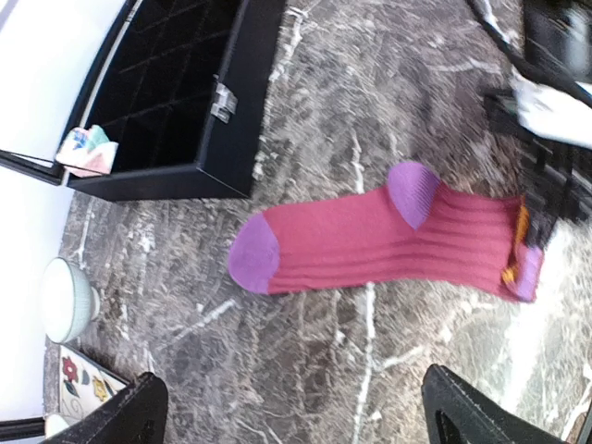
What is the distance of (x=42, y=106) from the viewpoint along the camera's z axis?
31.6 centimetres

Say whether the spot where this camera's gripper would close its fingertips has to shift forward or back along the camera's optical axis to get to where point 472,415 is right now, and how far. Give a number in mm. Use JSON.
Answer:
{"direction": "back", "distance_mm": 32}

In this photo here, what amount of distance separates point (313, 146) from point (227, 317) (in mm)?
175

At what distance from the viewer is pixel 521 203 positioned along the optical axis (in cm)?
19.1

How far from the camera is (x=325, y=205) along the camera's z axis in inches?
10.14

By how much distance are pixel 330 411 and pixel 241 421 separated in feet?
0.284

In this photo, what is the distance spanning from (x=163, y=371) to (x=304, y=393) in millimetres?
162

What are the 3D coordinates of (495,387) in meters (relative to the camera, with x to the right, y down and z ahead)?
(0.150, 0.119, 0.175)

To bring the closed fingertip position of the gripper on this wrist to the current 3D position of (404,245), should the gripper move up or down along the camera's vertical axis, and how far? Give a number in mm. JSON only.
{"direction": "up", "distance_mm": 37}

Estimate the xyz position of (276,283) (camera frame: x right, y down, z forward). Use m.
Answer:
(-0.010, 0.050, 0.260)

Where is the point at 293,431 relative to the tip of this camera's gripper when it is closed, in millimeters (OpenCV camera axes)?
(2, 122, 137)

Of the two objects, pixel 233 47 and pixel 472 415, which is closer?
pixel 472 415

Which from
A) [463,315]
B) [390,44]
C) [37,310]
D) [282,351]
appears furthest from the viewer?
[37,310]

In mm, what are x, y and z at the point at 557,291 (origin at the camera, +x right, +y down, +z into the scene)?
(197, 50, 170)

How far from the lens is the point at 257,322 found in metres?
0.266

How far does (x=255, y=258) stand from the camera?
10.42 inches

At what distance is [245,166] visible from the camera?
0.941 ft

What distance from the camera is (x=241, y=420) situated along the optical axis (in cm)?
24.9

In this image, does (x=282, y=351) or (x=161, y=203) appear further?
(x=161, y=203)

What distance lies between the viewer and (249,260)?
0.265 meters

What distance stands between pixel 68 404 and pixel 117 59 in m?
0.513

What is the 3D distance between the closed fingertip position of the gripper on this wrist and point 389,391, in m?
0.155

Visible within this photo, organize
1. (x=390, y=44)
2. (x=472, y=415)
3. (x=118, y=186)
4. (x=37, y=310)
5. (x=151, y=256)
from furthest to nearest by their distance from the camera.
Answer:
(x=37, y=310) > (x=151, y=256) > (x=118, y=186) > (x=390, y=44) > (x=472, y=415)

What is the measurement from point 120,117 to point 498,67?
429 millimetres

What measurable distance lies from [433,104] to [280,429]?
1.017 feet

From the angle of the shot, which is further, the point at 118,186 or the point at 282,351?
the point at 118,186

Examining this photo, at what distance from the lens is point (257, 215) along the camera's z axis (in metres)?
0.270
